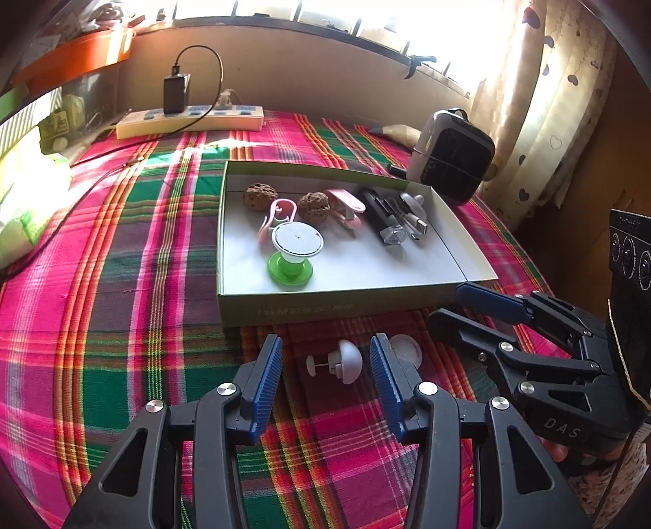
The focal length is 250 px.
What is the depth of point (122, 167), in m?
0.210
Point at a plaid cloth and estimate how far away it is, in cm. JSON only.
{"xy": [123, 327], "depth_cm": 12.0}
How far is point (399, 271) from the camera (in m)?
0.218
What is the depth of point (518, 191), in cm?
69.0
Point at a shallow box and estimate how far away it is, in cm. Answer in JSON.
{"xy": [360, 276], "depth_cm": 20.1}
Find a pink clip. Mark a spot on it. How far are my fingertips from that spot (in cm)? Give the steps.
Where the fingertips would meet: pixel (324, 342), depth ≈ 13.1 cm
Pink clip: pixel (344, 204), depth ≈ 23.0 cm
Ahead = object depth - fingertip depth = 23.0 - 13.1 = 9.9 cm
Right of the fingertips ≈ 1.9 cm
Down from the fingertips ≈ -10.3 cm
Total distance = sqrt(ahead^2 + right^2 + down^2) = sqrt(9.9^2 + 1.9^2 + (-10.3)^2) = 14.4 cm
